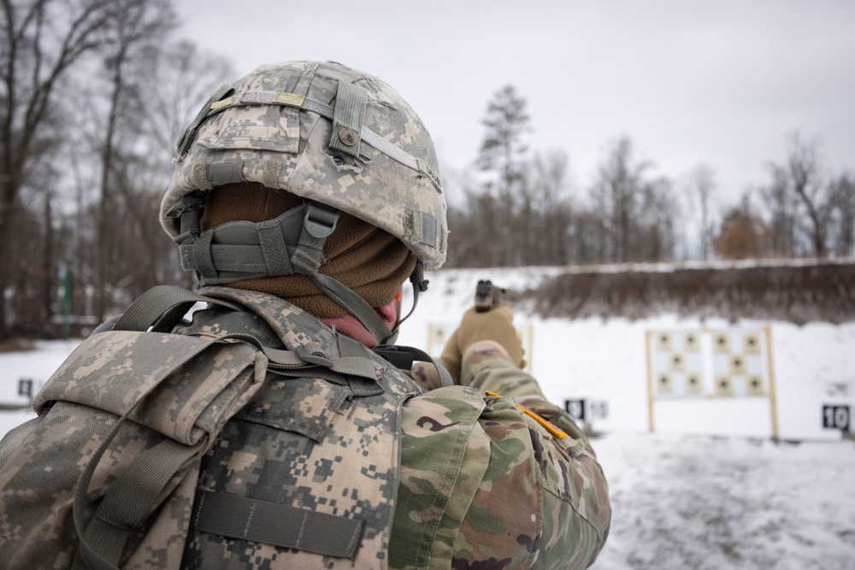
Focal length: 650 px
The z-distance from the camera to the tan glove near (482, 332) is 0.93 metres.
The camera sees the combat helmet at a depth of 0.60 metres.
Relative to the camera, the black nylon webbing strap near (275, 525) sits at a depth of 0.46 metres.
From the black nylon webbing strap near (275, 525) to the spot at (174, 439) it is 0.09 metres.
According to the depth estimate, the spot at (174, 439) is 0.45 metres from the camera.
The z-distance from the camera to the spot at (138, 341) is 0.48 metres.
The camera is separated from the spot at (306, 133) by 0.62 metres.
